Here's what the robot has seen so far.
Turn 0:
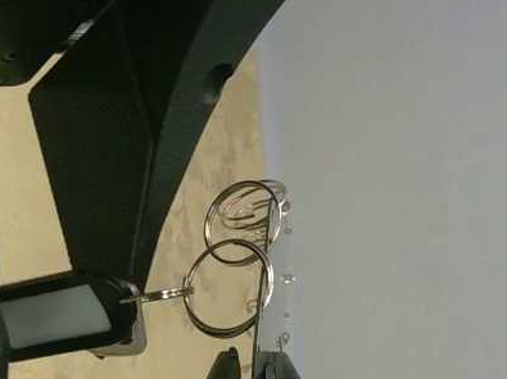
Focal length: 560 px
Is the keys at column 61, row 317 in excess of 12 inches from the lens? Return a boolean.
false
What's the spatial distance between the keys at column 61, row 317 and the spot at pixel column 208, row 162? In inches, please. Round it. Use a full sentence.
The distance separating the keys at column 61, row 317 and the spot at pixel column 208, row 162 is roughly 20 inches.
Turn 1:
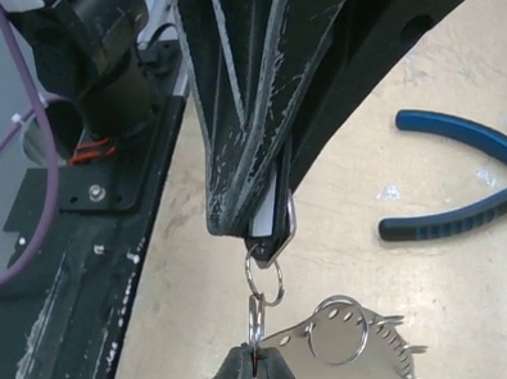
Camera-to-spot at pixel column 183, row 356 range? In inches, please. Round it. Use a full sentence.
In camera coordinates, the spot at pixel column 183, row 356 has a depth of 14 inches.
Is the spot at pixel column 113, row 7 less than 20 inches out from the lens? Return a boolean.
true
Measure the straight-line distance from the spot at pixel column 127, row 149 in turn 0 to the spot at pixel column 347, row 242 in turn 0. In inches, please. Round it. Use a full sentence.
A string stretched from the spot at pixel column 127, row 149 in turn 0 to the spot at pixel column 347, row 242 in turn 0 would measure 24 inches.
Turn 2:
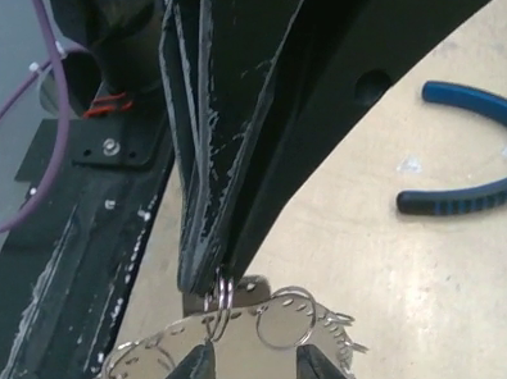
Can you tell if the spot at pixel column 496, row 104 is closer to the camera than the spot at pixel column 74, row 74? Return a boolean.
true
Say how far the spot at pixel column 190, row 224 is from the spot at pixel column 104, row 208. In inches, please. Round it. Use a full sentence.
The actual distance between the spot at pixel column 190, row 224 and the spot at pixel column 104, row 208 is close to 12 inches.
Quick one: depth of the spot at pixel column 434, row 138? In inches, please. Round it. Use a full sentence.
The spot at pixel column 434, row 138 sits 16 inches from the camera.
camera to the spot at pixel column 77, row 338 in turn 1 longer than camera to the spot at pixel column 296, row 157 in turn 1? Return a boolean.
true
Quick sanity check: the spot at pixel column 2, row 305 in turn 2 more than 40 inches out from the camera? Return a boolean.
false
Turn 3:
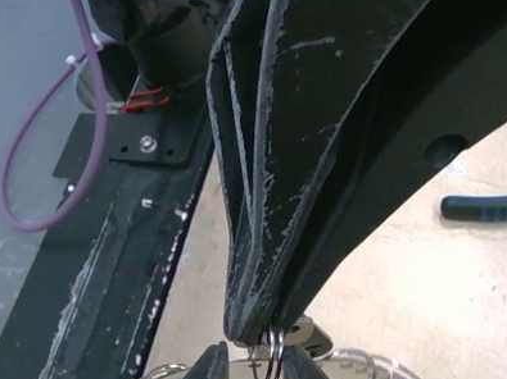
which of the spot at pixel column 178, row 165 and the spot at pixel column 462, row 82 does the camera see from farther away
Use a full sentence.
Out of the spot at pixel column 178, row 165 and the spot at pixel column 462, row 82, the one further from the camera is the spot at pixel column 178, row 165.
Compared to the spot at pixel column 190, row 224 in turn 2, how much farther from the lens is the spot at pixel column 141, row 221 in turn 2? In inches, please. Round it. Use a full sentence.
Depth-wise, the spot at pixel column 141, row 221 in turn 2 exceeds the spot at pixel column 190, row 224 in turn 2 by 10 inches.
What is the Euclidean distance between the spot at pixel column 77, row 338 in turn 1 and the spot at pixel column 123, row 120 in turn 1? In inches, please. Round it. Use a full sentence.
As the crow flies, the spot at pixel column 77, row 338 in turn 1 to the spot at pixel column 123, row 120 in turn 1 is 7 inches.
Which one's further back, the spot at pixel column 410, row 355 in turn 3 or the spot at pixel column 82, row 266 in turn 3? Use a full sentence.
Comparing the spot at pixel column 82, row 266 in turn 3 and the spot at pixel column 410, row 355 in turn 3, the more distant object is the spot at pixel column 82, row 266 in turn 3.
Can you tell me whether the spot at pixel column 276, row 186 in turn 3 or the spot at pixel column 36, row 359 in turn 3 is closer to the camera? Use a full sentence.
The spot at pixel column 276, row 186 in turn 3 and the spot at pixel column 36, row 359 in turn 3 differ in depth, and the closer of them is the spot at pixel column 276, row 186 in turn 3.
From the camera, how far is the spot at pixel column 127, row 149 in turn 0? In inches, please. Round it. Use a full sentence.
The spot at pixel column 127, row 149 in turn 0 lies at roughly 5 inches from the camera.
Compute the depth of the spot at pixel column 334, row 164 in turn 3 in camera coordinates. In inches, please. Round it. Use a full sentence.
The spot at pixel column 334, row 164 in turn 3 sits 5 inches from the camera.
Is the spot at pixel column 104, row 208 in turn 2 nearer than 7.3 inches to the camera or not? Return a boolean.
false
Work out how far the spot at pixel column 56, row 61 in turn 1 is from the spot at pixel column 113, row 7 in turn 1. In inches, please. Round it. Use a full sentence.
In the real scene, the spot at pixel column 56, row 61 in turn 1 and the spot at pixel column 113, row 7 in turn 1 are separated by 2 inches, point to point.
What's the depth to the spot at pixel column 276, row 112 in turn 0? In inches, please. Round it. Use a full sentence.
The camera's distance to the spot at pixel column 276, row 112 in turn 0 comes out to 31 inches.
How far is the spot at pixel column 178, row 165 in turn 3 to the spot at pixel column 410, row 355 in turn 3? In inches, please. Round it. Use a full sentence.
The segment joining the spot at pixel column 178, row 165 in turn 3 and the spot at pixel column 410, row 355 in turn 3 has a length of 9 inches.
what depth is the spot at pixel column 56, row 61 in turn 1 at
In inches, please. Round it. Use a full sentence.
The scene depth at the spot at pixel column 56, row 61 in turn 1 is 16 inches.
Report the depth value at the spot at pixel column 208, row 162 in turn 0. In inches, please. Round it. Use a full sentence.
The range from the camera to the spot at pixel column 208, row 162 in turn 0 is 25 inches.
